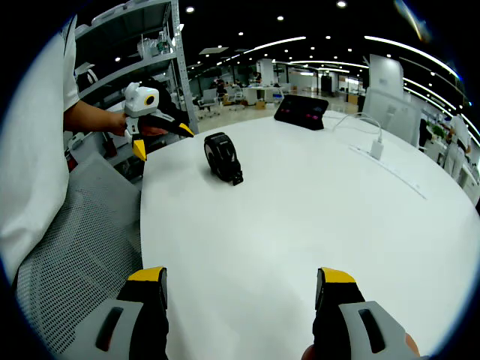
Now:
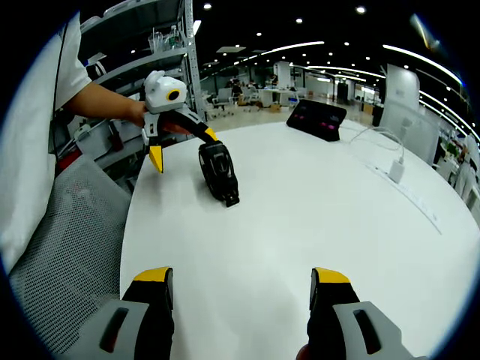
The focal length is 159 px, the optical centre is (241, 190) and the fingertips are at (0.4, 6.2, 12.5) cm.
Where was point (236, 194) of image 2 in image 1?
[240, 175]
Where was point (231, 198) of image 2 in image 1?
[236, 178]
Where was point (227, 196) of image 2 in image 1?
[233, 176]
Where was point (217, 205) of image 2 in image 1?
[225, 186]
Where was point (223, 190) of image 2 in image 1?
[228, 172]
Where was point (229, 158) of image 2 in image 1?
[232, 145]
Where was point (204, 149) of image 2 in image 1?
[210, 139]
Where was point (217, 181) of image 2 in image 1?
[222, 165]
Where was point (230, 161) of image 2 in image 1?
[233, 148]
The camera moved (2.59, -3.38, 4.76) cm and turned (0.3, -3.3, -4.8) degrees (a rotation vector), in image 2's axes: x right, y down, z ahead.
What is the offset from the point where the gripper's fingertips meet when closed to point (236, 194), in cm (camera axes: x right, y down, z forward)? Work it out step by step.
Match in image 1: (240, 175)
Lens distortion: small
Corrected for the turn = (240, 175) rotated by (-0.3, 3.3, 4.8) degrees = (250, 176)
Disparity in y = 176 - 194 = -18 px
Pixels from centre = 176 - 190 = -14 px
Depth = (focal length · move down - pixels from centre · move ahead) / disparity = (159 · (-3.38) - (-14) · 4.76) / (-18) = (-537.42 - (-66.64)) / (-18) = -470.78 / (-18) = 26.2 cm
Right of the camera = (x - centre x) · depth / focal length = (236 - 241) · 26.2 / 159 = -0.8 cm
Down from the camera = (y - centre y) · depth / focal length = (194 - 190) · 26.2 / 159 = 0.7 cm
Offset = (right, down, depth) - fingertips = (-0.8, 0.7, 26.2) - (0.4, 6.2, 12.5) = (-1.2, -5.5, 13.7) cm
Between the fingers? no
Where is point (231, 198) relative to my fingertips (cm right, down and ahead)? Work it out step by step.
Match in image 1: (236, 178)
Lens distortion: small
Corrected for the turn = (236, 178) rotated by (-0.3, 3.3, 4.8) degrees = (246, 179)
Disparity in y = 179 - 198 = -19 px
Pixels from centre = 179 - 190 = -11 px
Depth = (focal length · move down - pixels from centre · move ahead) / disparity = (159 · (-3.38) - (-11) · 4.76) / (-19) = (-537.42 - (-52.36)) / (-19) = -485.06 / (-19) = 25.5 cm
Right of the camera = (x - centre x) · depth / focal length = (231 - 241) · 25.5 / 159 = -1.6 cm
Down from the camera = (y - centre y) · depth / focal length = (198 - 190) · 25.5 / 159 = 1.3 cm
Offset = (right, down, depth) - fingertips = (-1.6, 1.3, 25.5) - (0.4, 6.2, 12.5) = (-2.0, -4.9, 13.0) cm
Between the fingers? no
